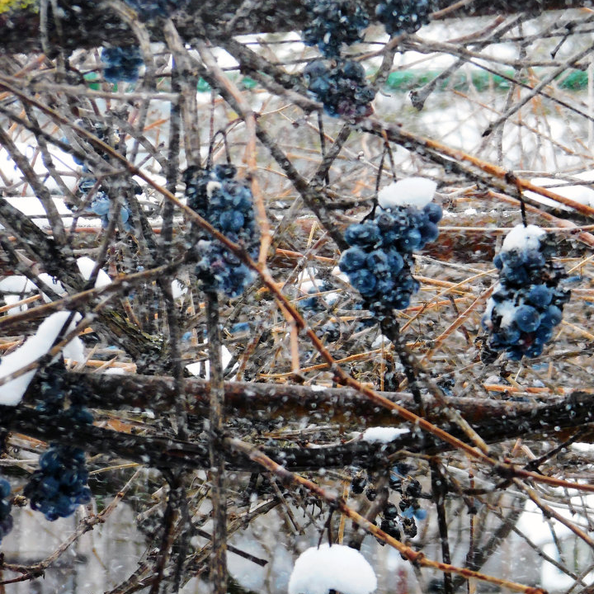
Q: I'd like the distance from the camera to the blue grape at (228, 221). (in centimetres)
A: roughly 73.6cm
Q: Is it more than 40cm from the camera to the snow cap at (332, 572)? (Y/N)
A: Y
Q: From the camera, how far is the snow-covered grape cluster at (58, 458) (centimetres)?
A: roughly 86.5cm
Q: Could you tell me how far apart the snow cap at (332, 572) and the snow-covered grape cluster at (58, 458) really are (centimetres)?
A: roughly 26.3cm
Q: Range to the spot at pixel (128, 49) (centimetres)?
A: roughly 88.2cm
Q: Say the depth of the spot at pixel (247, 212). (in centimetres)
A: roughly 74.2cm
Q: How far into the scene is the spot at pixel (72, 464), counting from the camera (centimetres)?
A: roughly 86.8cm
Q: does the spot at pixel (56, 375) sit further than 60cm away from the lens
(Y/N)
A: Y
